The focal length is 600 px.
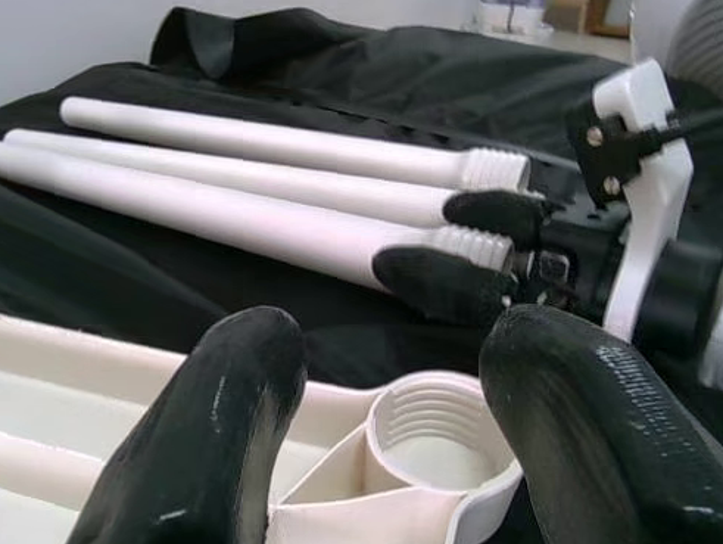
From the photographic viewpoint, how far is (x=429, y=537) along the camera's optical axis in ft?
0.57

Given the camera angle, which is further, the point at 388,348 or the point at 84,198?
the point at 84,198

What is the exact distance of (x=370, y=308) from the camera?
0.29m

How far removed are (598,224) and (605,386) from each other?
187 mm

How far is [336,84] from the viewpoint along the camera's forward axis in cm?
59.5

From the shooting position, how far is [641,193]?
0.703 feet

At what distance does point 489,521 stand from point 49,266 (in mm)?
265

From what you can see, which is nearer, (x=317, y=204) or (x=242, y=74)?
(x=317, y=204)

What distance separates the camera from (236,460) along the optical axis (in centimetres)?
6.2

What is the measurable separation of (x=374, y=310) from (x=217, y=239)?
0.10 m

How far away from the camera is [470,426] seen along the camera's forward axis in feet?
0.66

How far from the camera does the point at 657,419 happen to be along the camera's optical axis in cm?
6.3

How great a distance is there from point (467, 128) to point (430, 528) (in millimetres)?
411

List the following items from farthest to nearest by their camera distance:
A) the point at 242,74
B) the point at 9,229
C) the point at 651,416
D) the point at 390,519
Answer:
the point at 242,74 → the point at 9,229 → the point at 390,519 → the point at 651,416

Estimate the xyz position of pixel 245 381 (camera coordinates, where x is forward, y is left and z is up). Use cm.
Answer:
(7.2, 1.4, -1.3)

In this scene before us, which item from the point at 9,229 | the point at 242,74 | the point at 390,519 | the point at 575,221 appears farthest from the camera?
the point at 242,74

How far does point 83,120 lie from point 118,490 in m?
0.48

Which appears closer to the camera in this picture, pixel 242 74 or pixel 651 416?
pixel 651 416

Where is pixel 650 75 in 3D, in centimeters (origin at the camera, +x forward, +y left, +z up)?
(20.9, -9.7, 6.6)

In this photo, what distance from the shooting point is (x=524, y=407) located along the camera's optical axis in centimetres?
8.4

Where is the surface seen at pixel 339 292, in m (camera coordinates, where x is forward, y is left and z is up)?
(0.307, 0.012, -0.011)

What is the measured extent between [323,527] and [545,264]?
0.14 m

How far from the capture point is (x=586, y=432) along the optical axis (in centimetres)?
6.6
